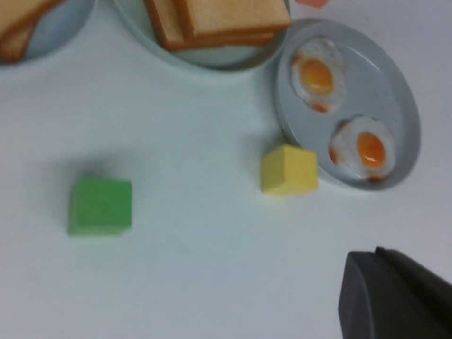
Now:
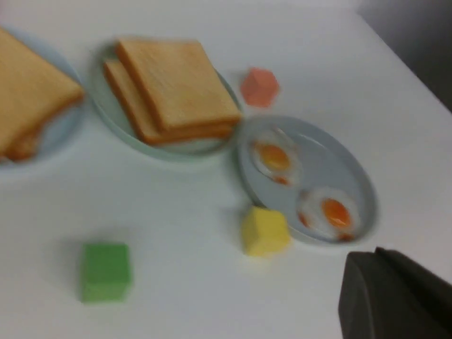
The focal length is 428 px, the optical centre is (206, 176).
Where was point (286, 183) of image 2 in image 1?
[323, 111]
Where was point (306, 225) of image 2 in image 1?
[335, 162]
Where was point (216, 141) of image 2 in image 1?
[253, 50]
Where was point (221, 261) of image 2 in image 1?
[236, 201]
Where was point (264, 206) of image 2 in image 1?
[294, 140]
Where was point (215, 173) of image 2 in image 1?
[243, 91]
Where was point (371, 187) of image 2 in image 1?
[418, 124]
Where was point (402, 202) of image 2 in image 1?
[446, 142]
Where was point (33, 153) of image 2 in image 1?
[23, 50]
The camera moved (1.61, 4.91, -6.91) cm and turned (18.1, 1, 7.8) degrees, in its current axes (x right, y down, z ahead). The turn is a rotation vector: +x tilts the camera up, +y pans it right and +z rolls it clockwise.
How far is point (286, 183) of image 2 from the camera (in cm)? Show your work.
In image 1: (323, 111)
Lens distortion: small
Corrected for the turn = (323, 111) rotated by (-18.1, -1, -7.8) degrees = (314, 232)
Shift in y = 232 - 183 = 49 px
Pixels from centre = 232 - 176 = 56 px
Depth = (focal length · move down - pixels from centre · move ahead) / shift = (428 · 4.91 - 56 · (-6.91)) / 49 = (2101.48 - (-386.96)) / 49 = 2488.44 / 49 = 50.8 cm
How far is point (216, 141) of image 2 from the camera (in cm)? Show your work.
In image 1: (253, 50)
Lens distortion: small
Corrected for the turn = (253, 50) rotated by (-18.1, -1, -7.8) degrees = (236, 184)
Shift in y = 184 - 141 = 43 px
Pixels from centre = 184 - 176 = 8 px
Depth = (focal length · move down - pixels from centre · move ahead) / shift = (428 · 4.91 - 8 · (-6.91)) / 43 = (2101.48 - (-55.28)) / 43 = 2156.76 / 43 = 50.2 cm
